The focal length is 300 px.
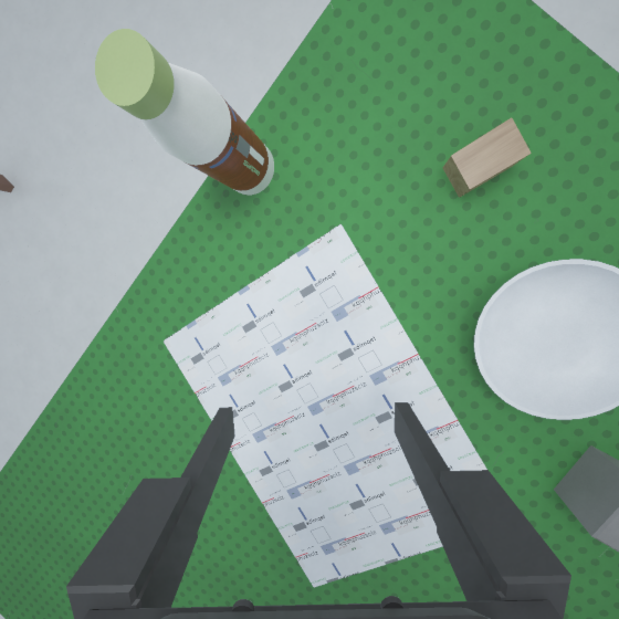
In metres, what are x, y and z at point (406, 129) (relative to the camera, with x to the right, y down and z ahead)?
(0.075, -0.139, 0.233)

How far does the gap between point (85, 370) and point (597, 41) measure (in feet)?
4.221

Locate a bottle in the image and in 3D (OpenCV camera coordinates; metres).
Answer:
(182,113), at (-0.063, -0.098, 0.150)

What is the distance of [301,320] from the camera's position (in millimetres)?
272

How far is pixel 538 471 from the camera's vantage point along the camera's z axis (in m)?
0.249

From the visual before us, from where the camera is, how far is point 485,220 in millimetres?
231

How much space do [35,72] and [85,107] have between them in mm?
241

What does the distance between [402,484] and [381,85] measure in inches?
13.26

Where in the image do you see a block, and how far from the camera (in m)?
(485, 157), 0.202 m

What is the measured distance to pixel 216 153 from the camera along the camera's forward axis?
180mm

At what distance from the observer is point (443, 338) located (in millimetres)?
249

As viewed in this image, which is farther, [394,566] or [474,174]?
[394,566]

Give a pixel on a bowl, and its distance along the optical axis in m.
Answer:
(554,339), 0.229 m

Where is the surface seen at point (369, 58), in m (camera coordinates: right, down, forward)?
(0.046, -0.194, 0.231)

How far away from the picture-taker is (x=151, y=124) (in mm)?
151

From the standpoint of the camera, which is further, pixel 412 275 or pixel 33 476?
pixel 33 476

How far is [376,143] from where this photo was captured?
0.783ft

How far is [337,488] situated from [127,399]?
0.782 feet

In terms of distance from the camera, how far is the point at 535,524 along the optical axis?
0.255 meters
